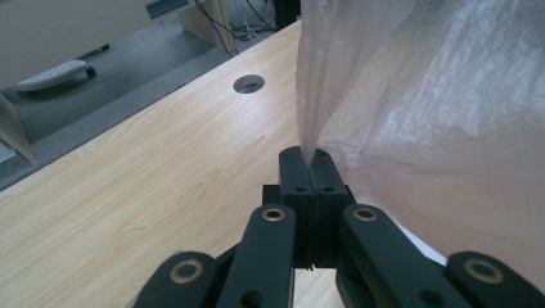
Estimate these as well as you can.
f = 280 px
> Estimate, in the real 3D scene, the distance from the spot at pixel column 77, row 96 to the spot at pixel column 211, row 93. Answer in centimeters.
155.8 cm.
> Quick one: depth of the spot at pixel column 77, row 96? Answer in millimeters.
1584 mm.
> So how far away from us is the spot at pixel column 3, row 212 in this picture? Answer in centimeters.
32.6 cm.
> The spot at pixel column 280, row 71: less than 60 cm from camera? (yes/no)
Yes.
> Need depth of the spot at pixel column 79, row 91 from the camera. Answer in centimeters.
161.5 cm.
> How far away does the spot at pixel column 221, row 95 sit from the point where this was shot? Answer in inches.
16.8 in.
